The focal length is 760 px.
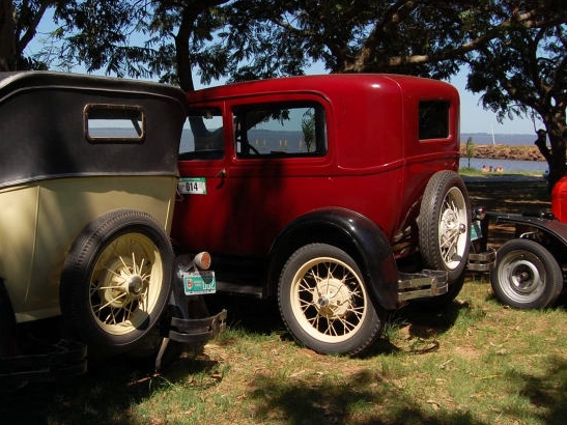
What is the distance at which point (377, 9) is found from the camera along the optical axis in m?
10.1

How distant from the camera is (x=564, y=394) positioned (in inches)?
189

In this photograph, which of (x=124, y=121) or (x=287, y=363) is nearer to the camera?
(x=124, y=121)

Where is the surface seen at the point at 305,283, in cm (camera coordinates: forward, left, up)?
(559, -16, -52)

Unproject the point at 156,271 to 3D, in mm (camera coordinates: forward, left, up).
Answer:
(4335, 730, -336)

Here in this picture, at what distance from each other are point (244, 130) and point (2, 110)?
2483 millimetres

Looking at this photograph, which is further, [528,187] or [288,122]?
[528,187]

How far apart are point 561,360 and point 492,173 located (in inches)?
1057

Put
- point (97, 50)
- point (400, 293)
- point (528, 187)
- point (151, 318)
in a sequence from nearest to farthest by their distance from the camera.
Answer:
point (151, 318) → point (400, 293) → point (97, 50) → point (528, 187)

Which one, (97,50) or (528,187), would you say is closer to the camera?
(97,50)

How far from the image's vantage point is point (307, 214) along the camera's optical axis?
18.0 feet

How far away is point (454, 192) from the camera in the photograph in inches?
234

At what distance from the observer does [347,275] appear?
17.6ft

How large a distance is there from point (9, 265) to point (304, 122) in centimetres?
266

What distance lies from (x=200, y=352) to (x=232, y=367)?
1.21 ft

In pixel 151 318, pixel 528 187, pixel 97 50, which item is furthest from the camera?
pixel 528 187

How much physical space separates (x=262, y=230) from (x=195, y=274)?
153cm

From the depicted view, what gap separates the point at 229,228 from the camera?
19.8ft

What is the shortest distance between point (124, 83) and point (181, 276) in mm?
1157

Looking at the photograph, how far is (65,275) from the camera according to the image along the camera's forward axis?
3.78 meters

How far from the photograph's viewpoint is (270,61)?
1185 cm

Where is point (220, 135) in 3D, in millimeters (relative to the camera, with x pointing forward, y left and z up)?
(6094, 506, 616)

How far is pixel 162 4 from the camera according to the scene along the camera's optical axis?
976 centimetres
